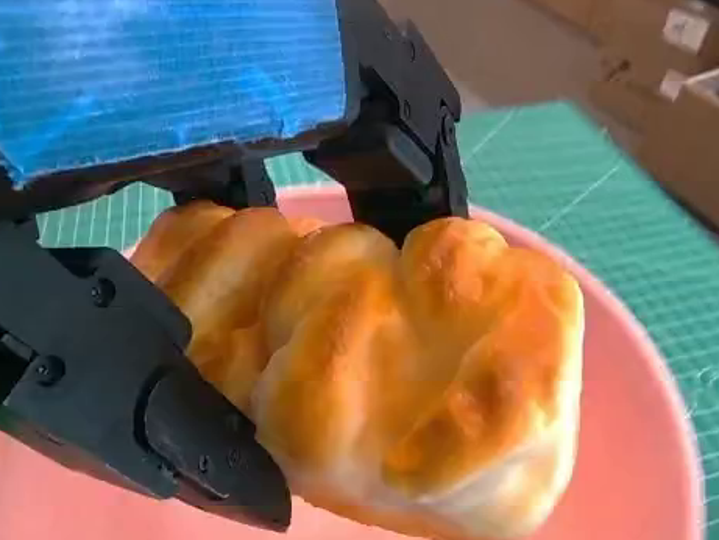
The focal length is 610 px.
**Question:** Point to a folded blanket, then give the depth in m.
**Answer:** I can't see the folded blanket here.

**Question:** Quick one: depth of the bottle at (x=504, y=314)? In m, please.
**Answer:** I don't see a bottle.

